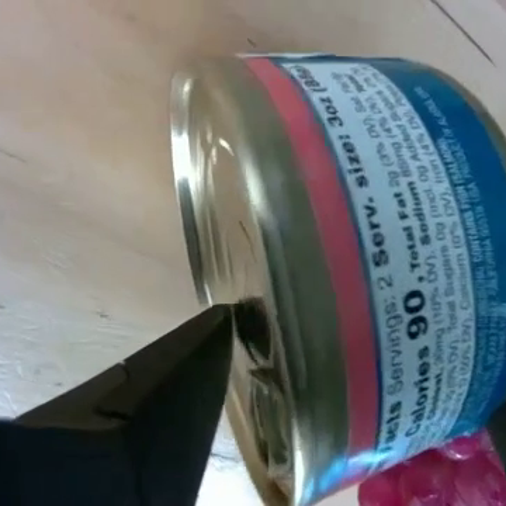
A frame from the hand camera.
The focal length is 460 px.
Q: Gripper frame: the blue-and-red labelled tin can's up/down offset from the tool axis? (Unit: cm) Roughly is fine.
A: 4 centimetres up
